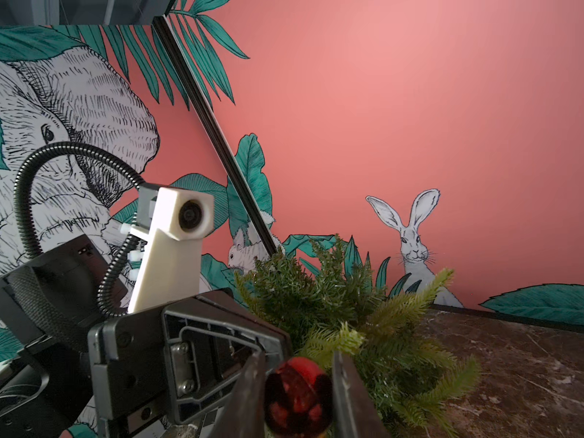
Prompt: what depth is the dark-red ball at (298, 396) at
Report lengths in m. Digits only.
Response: 0.078

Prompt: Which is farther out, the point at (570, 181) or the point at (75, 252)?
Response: point at (570, 181)

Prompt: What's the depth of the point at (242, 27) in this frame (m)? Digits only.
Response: 0.629

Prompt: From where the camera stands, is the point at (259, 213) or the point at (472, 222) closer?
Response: point at (472, 222)

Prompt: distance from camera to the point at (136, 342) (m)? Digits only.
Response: 0.129

